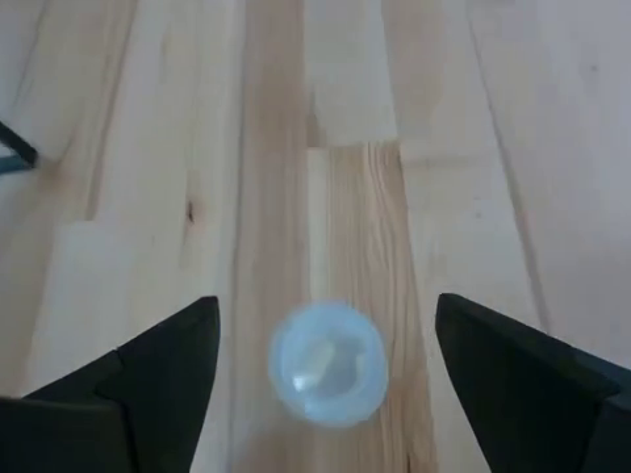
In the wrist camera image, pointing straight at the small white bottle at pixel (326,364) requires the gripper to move down.
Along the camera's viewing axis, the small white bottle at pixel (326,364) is 0.112 meters out.
